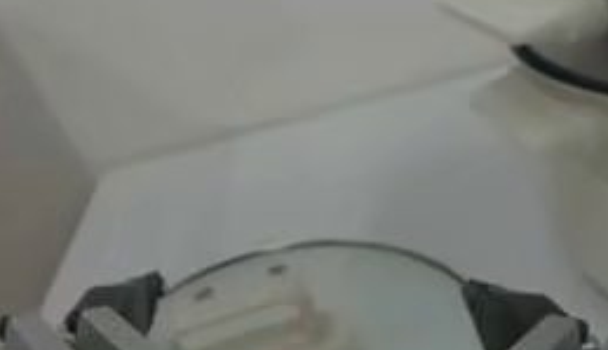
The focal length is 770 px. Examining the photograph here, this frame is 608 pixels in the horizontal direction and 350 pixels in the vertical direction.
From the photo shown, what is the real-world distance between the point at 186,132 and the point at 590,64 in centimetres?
50.8

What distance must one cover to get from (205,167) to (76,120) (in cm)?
16.0

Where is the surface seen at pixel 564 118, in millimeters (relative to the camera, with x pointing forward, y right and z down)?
(385, 129, -28)

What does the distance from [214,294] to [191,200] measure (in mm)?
172

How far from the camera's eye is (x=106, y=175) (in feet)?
2.631

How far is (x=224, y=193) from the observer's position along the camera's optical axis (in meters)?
0.695

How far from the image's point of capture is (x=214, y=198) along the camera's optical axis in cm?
69.0

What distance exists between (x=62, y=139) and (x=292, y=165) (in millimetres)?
268

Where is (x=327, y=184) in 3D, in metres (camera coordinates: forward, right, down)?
(0.658, 0.019, 0.007)

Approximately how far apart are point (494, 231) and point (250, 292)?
0.174m

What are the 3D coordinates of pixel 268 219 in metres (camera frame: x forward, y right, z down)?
(0.636, -0.029, 0.035)

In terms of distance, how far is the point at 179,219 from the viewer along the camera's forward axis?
0.673 meters

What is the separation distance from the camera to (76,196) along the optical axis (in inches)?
33.04

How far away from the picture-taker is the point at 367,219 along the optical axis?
597 mm

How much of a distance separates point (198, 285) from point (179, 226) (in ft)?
0.387

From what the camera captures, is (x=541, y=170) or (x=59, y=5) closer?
(x=541, y=170)

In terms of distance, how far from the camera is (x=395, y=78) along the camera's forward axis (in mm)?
776

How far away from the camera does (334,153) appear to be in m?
0.701

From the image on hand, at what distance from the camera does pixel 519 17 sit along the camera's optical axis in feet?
1.145
